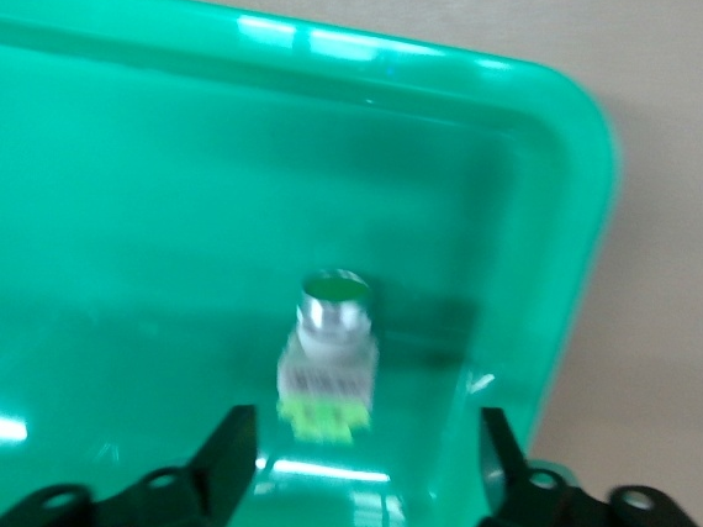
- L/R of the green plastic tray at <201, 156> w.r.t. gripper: Left
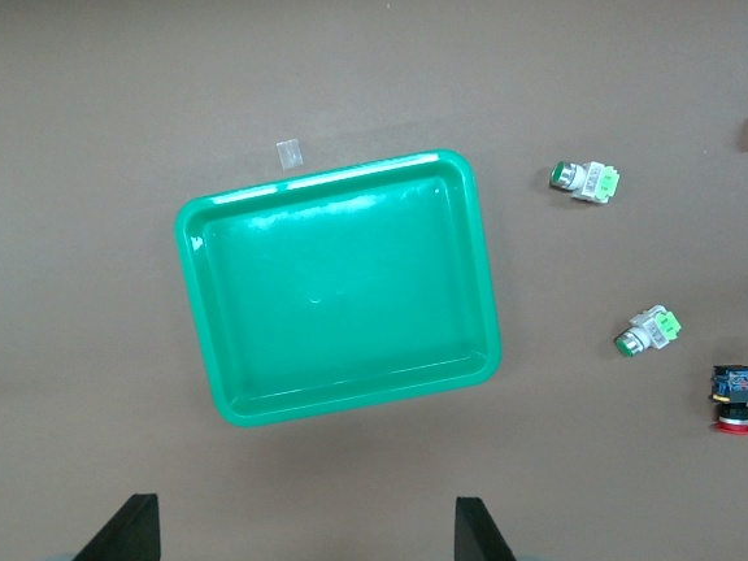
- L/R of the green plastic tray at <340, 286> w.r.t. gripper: Right
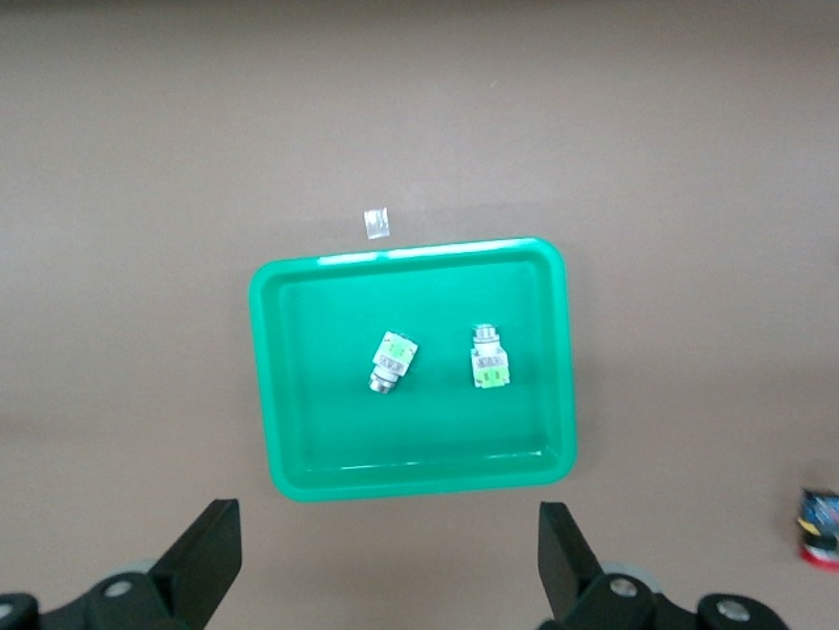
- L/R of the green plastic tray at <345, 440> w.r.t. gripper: Left
